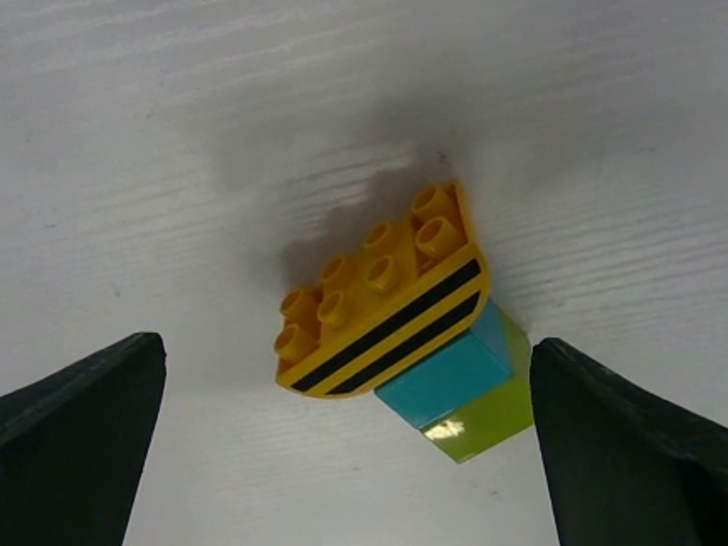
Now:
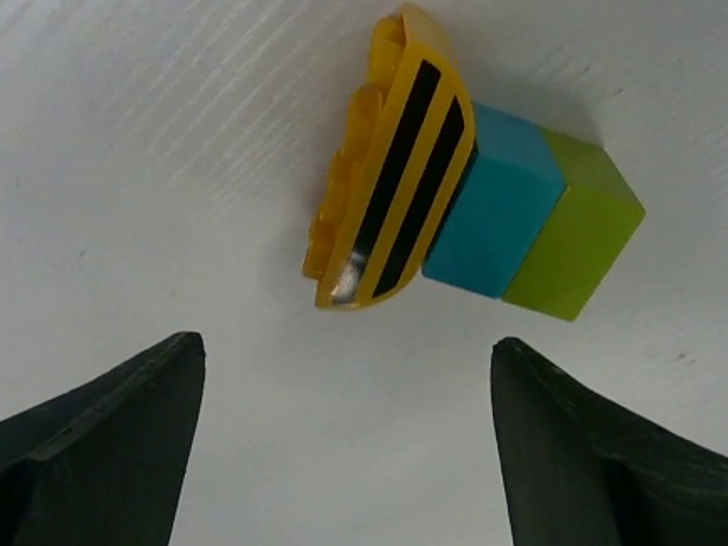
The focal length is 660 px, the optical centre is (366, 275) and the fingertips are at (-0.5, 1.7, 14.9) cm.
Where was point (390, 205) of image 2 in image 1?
[388, 336]
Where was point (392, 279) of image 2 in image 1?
[350, 387]
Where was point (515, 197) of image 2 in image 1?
[473, 369]
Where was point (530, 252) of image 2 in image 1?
[460, 409]
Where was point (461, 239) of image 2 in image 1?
[419, 381]
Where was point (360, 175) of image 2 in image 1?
[378, 308]
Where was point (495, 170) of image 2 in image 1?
[471, 346]
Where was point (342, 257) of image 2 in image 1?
[324, 357]
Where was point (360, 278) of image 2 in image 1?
[326, 376]
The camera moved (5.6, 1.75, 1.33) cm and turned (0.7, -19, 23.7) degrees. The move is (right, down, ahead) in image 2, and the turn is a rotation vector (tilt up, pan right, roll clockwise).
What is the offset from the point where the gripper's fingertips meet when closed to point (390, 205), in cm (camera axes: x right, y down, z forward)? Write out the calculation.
Same point in image 1: (388, 336)
Lens distortion: small
With the camera's turn undone = (388, 336) rotated by (-0.7, 19, -23.7) degrees = (639, 286)
Shift in x = 639 - 390 = 249 px
Pixels from centre = 639 - 366 = 273 px
Depth = (focal length * move right - pixels from centre * move ahead) / shift = (660 * 5.6 - 273 * 1.33) / 249 = (3696 - 363.09) / 249 = 3332.91 / 249 = 13.4 cm
Right of the camera = (x - centre x) * depth / focal length = (390 - 366) * 13.4 / 660 = 0.5 cm
Down from the camera = (y - centre y) * depth / focal length = (205 - 275) * 13.4 / 660 = -1.4 cm
Offset = (right, down, depth) - fingertips = (0.5, -1.4, 13.4) - (-0.5, 1.7, 14.9) = (1.0, -3.1, -1.5) cm
Would closing now pinch that exact spot? no
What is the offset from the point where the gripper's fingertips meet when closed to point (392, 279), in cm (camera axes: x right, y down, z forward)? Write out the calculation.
Same point in image 1: (350, 387)
Lens distortion: small
With the camera's turn undone = (350, 387) rotated by (-0.7, 19, -23.7) degrees = (622, 352)
Shift in x = 622 - 392 = 230 px
Pixels from centre = 622 - 366 = 256 px
Depth = (focal length * move right - pixels from centre * move ahead) / shift = (660 * 5.6 - 256 * 1.33) / 230 = (3696 - 340.48) / 230 = 3355.52 / 230 = 14.6 cm
Right of the camera = (x - centre x) * depth / focal length = (392 - 366) * 14.6 / 660 = 0.6 cm
Down from the camera = (y - centre y) * depth / focal length = (279 - 275) * 14.6 / 660 = 0.1 cm
Offset = (right, down, depth) - fingertips = (0.6, 0.1, 14.6) - (-0.5, 1.7, 14.9) = (1.1, -1.6, -0.3) cm
Would closing now pinch that exact spot? maybe
